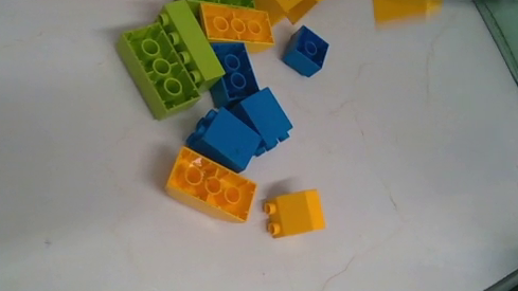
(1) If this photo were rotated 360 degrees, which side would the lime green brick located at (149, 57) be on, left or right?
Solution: left
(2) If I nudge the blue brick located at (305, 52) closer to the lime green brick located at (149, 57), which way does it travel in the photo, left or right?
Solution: left
